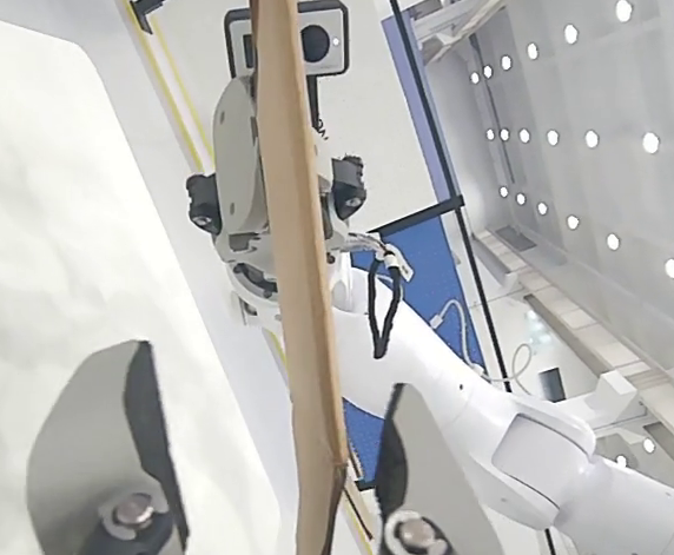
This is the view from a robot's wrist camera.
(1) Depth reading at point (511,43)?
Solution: 712 centimeters.
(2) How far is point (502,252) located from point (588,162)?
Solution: 129 centimeters.
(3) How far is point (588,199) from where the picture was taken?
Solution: 687 centimeters.
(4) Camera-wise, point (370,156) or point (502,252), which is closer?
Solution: Point (370,156).
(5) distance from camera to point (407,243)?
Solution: 304 centimeters.
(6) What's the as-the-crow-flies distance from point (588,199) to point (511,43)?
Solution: 197 centimeters.
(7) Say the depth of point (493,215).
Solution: 750 centimeters.
